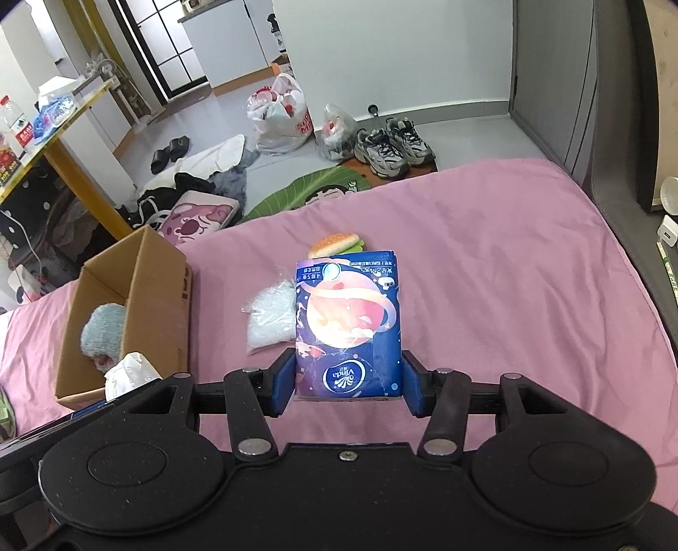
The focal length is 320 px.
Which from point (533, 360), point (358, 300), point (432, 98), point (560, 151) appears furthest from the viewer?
point (432, 98)

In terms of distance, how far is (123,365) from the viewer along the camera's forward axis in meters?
0.158

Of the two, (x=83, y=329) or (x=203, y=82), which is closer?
(x=83, y=329)

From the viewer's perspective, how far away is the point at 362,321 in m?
0.129

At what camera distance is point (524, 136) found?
1.094 metres

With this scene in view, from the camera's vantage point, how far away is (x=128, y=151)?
1993 mm

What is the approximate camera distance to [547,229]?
0.297 m

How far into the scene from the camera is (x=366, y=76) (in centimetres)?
106.1

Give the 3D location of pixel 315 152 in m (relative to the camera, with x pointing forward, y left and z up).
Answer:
(1.253, 0.137, 0.536)

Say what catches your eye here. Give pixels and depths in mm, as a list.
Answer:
- blue tissue pack (348,326): 129 mm

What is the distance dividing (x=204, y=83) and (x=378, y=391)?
3154 mm

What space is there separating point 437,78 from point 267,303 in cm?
122.9

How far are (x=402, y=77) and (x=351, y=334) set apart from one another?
1280mm

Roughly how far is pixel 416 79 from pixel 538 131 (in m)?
0.553

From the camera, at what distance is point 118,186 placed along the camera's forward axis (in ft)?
4.441

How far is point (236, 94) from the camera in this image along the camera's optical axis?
1.932 m

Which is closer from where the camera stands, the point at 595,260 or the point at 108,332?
the point at 595,260

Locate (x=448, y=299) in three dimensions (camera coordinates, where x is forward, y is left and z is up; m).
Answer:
(0.289, -0.095, -0.018)
